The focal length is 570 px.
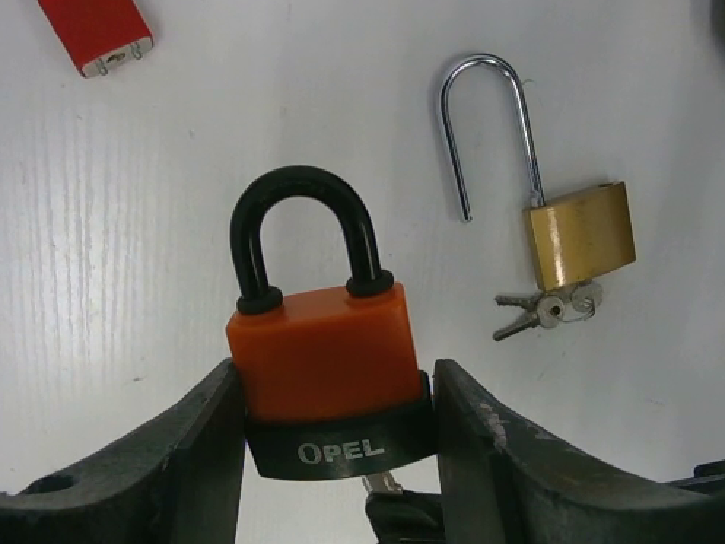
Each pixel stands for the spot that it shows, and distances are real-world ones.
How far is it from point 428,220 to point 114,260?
0.155m

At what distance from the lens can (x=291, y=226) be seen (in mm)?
280

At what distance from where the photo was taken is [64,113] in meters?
0.248

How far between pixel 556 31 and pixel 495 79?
0.040 metres

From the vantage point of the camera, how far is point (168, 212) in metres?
0.265

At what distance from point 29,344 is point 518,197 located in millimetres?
254

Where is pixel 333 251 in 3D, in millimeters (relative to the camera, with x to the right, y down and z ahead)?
(-15, -10, 287)

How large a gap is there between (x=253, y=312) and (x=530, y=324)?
22.6 centimetres

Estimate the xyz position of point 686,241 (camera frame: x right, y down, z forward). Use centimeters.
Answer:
(18.9, -1.8, 33.5)

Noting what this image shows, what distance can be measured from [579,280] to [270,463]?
22.7 centimetres

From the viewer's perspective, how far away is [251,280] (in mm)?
126

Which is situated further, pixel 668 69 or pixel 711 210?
pixel 711 210

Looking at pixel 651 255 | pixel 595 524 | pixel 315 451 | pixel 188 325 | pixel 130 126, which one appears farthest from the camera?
pixel 651 255

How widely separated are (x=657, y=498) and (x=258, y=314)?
0.287ft

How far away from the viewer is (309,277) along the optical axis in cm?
28.7

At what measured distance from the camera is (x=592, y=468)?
79mm

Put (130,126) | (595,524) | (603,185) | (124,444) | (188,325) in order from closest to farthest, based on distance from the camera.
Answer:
(595,524) < (124,444) < (130,126) < (188,325) < (603,185)

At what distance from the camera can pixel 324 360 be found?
0.403 ft

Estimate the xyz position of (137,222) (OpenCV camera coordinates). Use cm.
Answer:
(-10.4, -2.3, 26.3)

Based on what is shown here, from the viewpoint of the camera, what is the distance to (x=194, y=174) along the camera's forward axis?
265 millimetres

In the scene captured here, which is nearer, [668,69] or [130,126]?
[130,126]

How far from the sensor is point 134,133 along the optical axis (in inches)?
10.07

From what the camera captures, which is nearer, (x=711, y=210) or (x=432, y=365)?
(x=432, y=365)
